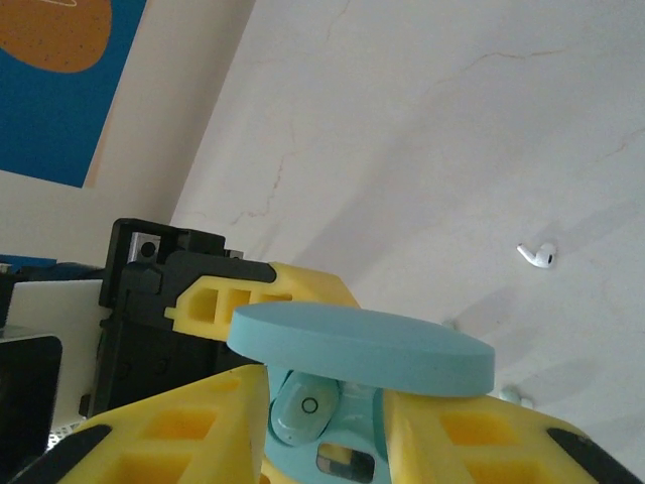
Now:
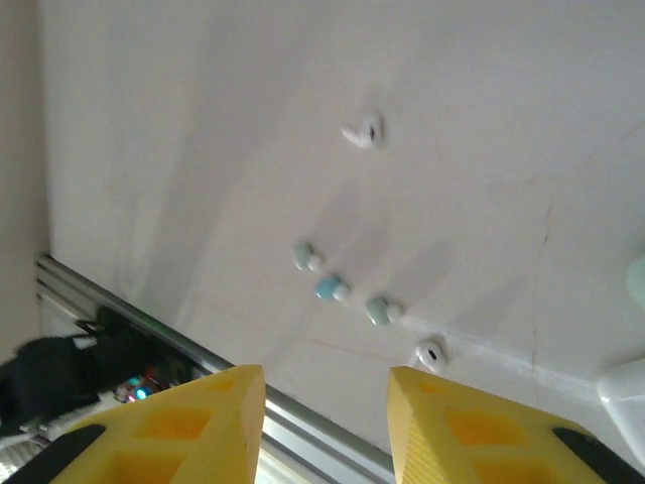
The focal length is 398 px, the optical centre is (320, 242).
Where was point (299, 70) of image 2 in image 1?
[488, 187]
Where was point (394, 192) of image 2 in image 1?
[552, 308]
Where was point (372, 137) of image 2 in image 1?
[549, 262]
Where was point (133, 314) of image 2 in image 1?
hidden
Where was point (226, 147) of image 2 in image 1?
[393, 221]
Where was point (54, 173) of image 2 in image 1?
[193, 183]
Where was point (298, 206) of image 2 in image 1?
[453, 291]
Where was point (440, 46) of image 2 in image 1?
[626, 214]
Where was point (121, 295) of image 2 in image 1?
hidden
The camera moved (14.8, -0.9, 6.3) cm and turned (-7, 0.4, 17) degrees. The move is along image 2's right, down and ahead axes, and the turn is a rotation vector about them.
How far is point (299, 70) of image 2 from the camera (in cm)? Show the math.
In image 1: (488, 187)
Lens distortion: small
With the camera's turn undone = (488, 187) rotated by (7, -0.4, -17) degrees = (459, 89)
Parallax in x = 459 - 299 = 160 px
Pixels from centre = 459 - 320 = 139 px
Depth = (focal length × move right - pixels from centre × move ahead) / parallax = (398 × 14.8 - 139 × 6.3) / 160 = (5890.4 - 875.7) / 160 = 5014.7 / 160 = 31.3 cm
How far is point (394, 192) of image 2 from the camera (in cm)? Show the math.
In image 1: (552, 308)
Lens distortion: small
With the camera's turn undone = (552, 308) rotated by (7, -0.4, -17) degrees = (550, 190)
Parallax in x = 550 - 394 = 156 px
Pixels from centre = 550 - 320 = 230 px
Depth = (focal length × move right - pixels from centre × move ahead) / parallax = (398 × 14.8 - 230 × 6.3) / 156 = (5890.4 - 1449) / 156 = 4441.4 / 156 = 28.5 cm
